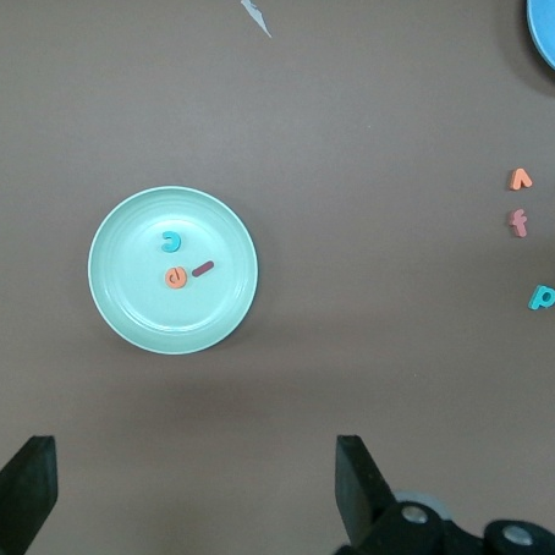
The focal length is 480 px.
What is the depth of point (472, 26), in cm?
54.8
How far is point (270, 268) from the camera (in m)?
0.58
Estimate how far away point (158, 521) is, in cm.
61.0
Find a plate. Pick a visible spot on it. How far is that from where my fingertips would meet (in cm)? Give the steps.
Where the fingertips would meet: at (197, 446), depth ~ 16.4 cm
Plate: at (170, 301), depth ~ 57.3 cm
Ahead = object depth - fingertip depth = 57.3 - 16.4 = 40.9 cm
Right of the fingertips ~ -5.8 cm
Down from the fingertips ~ -2.1 cm
Total distance = sqrt(ahead**2 + right**2 + down**2) = sqrt(40.9**2 + (-5.8)**2 + (-2.1)**2) = 41.4 cm
